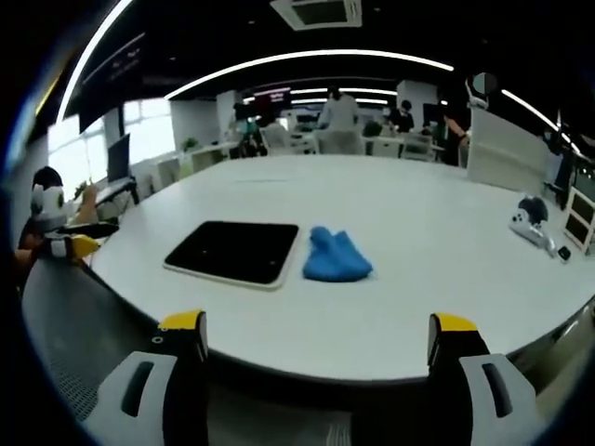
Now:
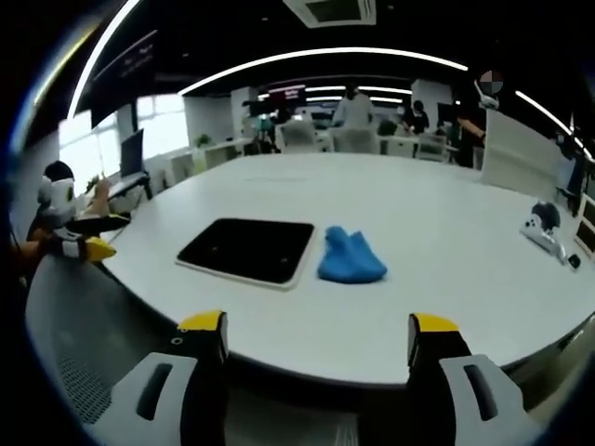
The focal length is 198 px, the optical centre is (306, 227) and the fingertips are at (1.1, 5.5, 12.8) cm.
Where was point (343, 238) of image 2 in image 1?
[327, 238]
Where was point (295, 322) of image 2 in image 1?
[281, 322]
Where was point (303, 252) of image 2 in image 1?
[288, 252]
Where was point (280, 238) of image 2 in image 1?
[265, 239]
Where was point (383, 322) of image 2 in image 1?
[371, 320]
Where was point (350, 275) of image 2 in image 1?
[336, 274]
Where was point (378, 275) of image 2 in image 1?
[364, 273]
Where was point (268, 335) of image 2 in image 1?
[254, 335]
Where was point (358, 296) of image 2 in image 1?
[344, 295]
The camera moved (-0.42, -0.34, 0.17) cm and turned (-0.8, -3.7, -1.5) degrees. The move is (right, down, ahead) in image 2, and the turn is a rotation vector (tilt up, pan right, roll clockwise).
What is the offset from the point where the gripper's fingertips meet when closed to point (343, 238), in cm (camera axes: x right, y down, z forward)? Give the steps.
Same point in image 1: (327, 238)
Lens distortion: small
Corrected for the turn = (327, 238) rotated by (0.8, 3.7, 1.5) degrees = (340, 236)
Parallax in x = 340 − 343 = -3 px, too small to triangulate
Depth by eye ≈ 28.0 cm
Right of the camera = (x − centre x) × depth / focal length = (343 − 306) × 28.0 / 198 = 5.2 cm
Down from the camera = (y − centre y) × depth / focal length = (238 − 227) × 28.0 / 198 = 1.6 cm
Offset = (right, down, depth) − fingertips = (5.2, 1.6, 28.0) − (1.1, 5.5, 12.8) = (4.1, -3.9, 15.2) cm
Would closing now pinch that exact spot? no
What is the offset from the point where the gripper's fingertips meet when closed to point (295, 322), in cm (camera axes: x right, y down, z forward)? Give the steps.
Same point in image 1: (281, 322)
Lens distortion: small
Corrected for the turn = (281, 322) rotated by (0.8, 3.7, 1.5) degrees = (292, 318)
Parallax in y = 318 − 322 = -4 px, too small to triangulate
Depth by eye ≈ 19.4 cm
Right of the camera ≈ -1.3 cm
Down from the camera ≈ 10.2 cm
Offset = (right, down, depth) − fingertips = (-1.3, 10.2, 19.4) − (1.1, 5.5, 12.8) = (-2.4, 4.7, 6.6) cm
Would closing now pinch that exact spot? no
